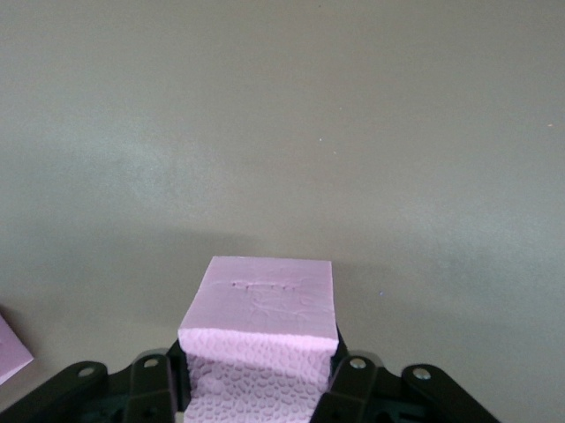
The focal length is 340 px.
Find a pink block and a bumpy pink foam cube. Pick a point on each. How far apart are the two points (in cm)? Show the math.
Pink block: at (14, 356), depth ≈ 26.1 cm
Bumpy pink foam cube: at (258, 332), depth ≈ 11.6 cm
Difference in the image plane ≈ 21.1 cm
Depth difference = 26.1 - 11.6 = 14.5 cm
Straight-line distance = √(difference in the image plane² + depth difference²) = √(21.1² + 14.5²) = 25.6 cm
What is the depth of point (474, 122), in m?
0.26
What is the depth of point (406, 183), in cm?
26.2
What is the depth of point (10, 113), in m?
0.27
